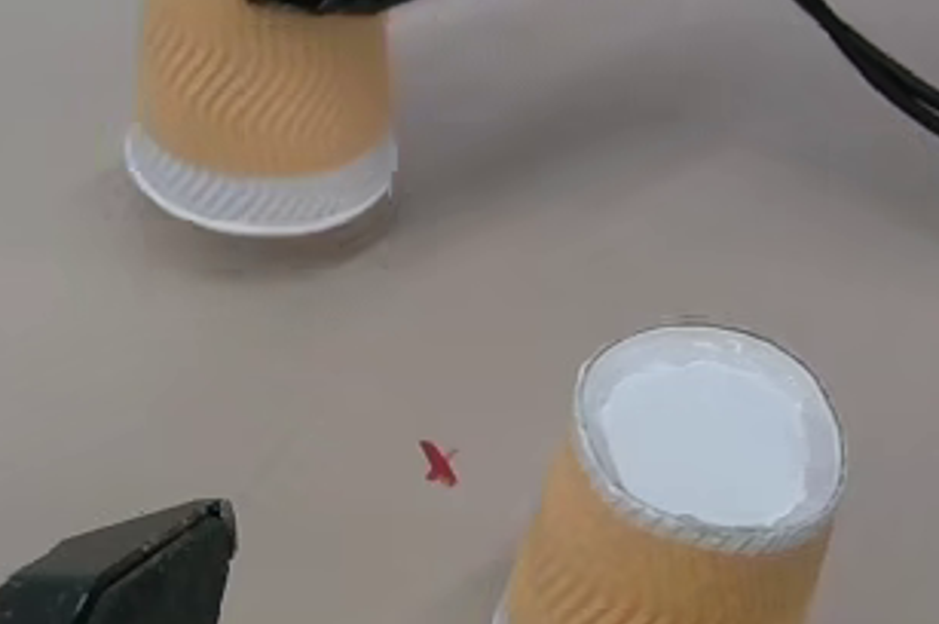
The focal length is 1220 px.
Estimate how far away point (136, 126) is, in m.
0.34
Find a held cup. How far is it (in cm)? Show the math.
Location: (270, 35)
Endpoints: (142, 33), (386, 33)
Apparent size = 386 - 142 = 244 px
Physical size ≈ 6.2 cm
Distance from the camera = focal length * physical size / apparent size = 1220 * 6.2 / 244 = 31.0 cm
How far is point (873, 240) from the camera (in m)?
0.39
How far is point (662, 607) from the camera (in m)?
0.21
